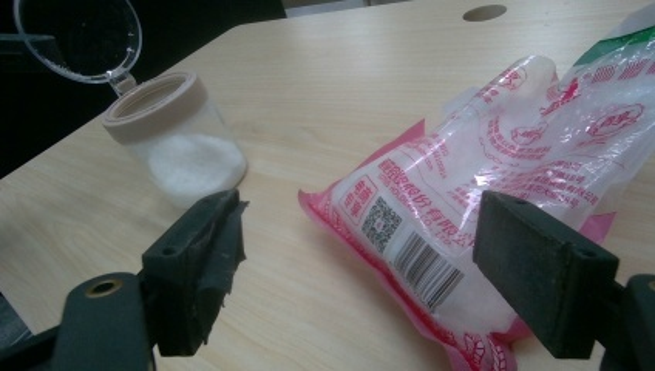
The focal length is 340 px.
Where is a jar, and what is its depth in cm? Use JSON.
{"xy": [162, 119], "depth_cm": 23.6}
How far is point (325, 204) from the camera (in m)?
0.206
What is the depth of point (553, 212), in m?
0.126
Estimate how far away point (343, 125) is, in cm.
32.0
